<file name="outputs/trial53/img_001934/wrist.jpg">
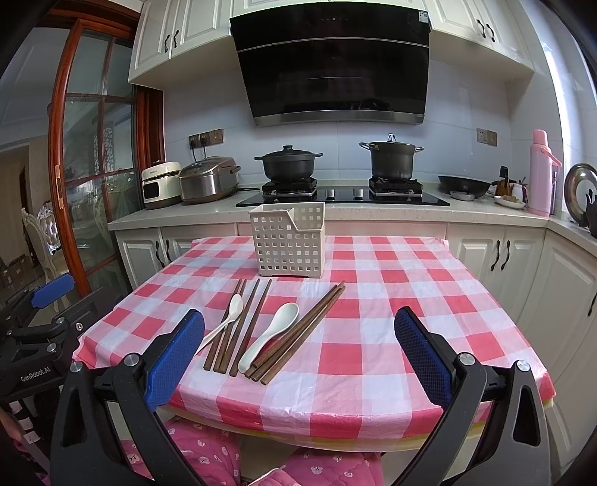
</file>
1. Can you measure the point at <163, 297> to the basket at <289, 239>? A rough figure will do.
12 inches.
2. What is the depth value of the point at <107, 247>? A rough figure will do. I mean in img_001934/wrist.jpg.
42 inches.
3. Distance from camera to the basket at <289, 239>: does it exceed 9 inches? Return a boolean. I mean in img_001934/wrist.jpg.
True
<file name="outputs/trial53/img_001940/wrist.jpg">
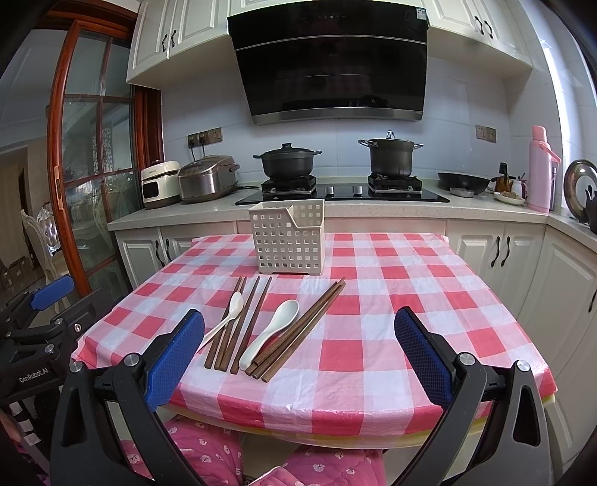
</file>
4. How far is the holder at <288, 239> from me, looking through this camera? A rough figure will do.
19 inches.
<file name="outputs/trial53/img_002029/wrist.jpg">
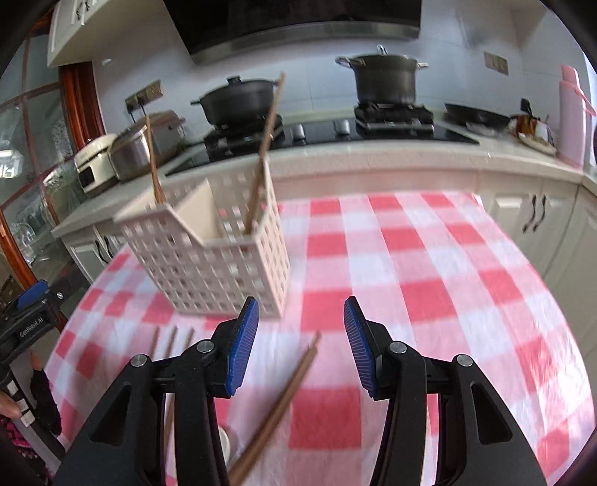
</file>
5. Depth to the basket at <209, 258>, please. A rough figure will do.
7 inches.
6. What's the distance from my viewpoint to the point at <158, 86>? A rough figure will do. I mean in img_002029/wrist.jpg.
30 inches.
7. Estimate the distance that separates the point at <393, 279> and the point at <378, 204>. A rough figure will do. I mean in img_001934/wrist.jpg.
14 inches.
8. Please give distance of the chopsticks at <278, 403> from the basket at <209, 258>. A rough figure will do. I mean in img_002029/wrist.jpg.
5 inches.
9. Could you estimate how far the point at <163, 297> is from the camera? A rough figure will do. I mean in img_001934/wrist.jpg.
17 inches.
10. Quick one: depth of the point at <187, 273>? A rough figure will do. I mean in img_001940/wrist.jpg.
21 inches.
